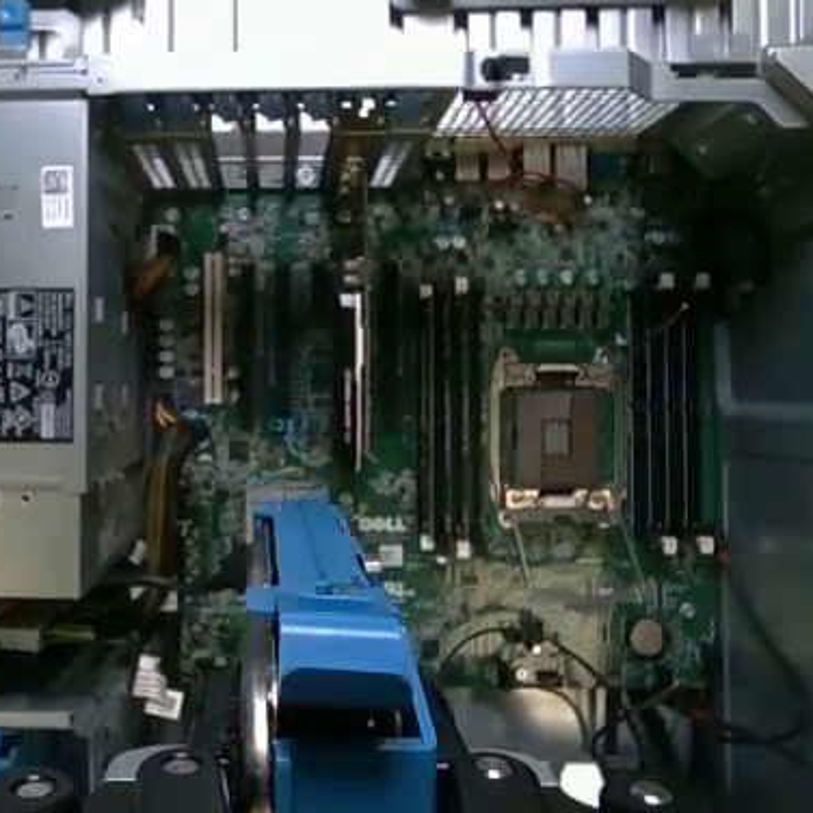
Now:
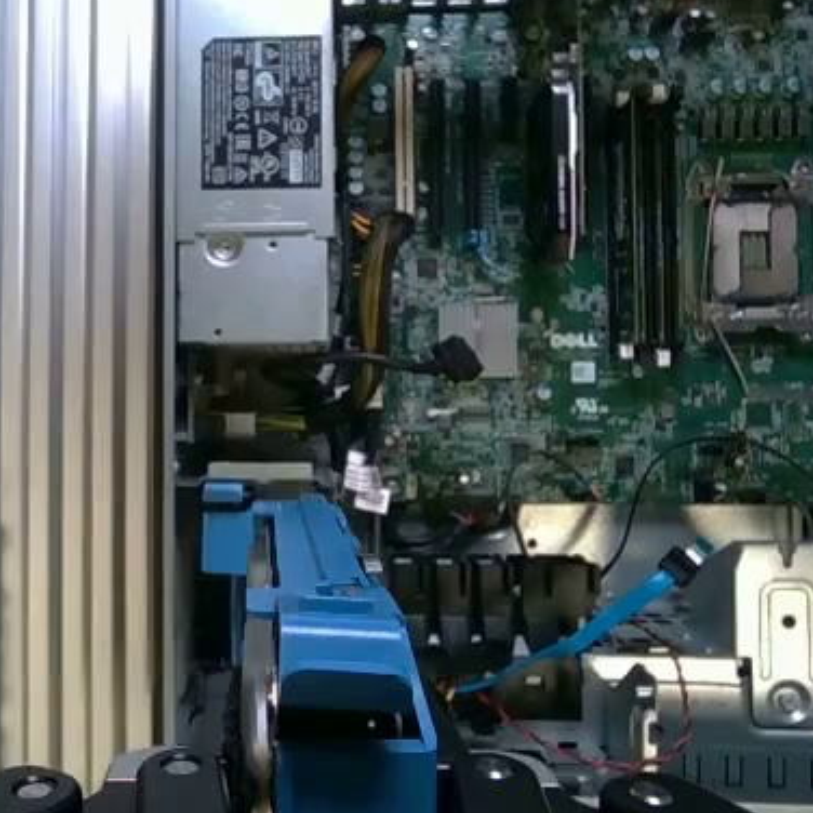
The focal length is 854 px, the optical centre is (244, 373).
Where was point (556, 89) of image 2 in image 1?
[345, 300]
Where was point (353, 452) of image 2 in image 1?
[144, 657]
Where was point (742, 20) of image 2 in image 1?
[547, 208]
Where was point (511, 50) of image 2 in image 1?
[324, 233]
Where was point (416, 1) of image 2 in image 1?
[229, 183]
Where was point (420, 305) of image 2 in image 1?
[231, 489]
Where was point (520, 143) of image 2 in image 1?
[331, 328]
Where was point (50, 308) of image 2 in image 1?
out of view
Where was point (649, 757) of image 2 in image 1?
out of view
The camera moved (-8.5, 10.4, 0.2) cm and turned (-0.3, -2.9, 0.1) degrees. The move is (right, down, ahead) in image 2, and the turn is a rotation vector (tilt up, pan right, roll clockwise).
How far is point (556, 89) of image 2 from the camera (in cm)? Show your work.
Match in image 1: (345, 300)
Lens distortion: small
Corrected for the turn = (345, 300) rotated by (0.3, 2.9, -0.1) degrees = (389, 295)
Parallax in y = 295 - 89 = 206 px
Pixels from centre = 295 - 373 = -78 px
Depth = (focal length * move down - pixels from centre * move ahead) / parallax = (854 * 10.4 - (-78) * 0.2) / 206 = (8881.6 - (-15.6)) / 206 = 8897.2 / 206 = 43.2 cm
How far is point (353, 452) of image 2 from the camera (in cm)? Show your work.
Match in image 1: (144, 657)
Lens distortion: small
Corrected for the turn = (144, 657) rotated by (0.3, 2.9, -0.1) degrees = (188, 651)
Parallax in y = 651 - 452 = 199 px
Pixels from centre = 651 - 373 = 278 px
Depth = (focal length * move down - pixels from centre * move ahead) / parallax = (854 * 10.4 - 278 * 0.2) / 199 = (8881.6 - 55.6) / 199 = 8826 / 199 = 44.4 cm
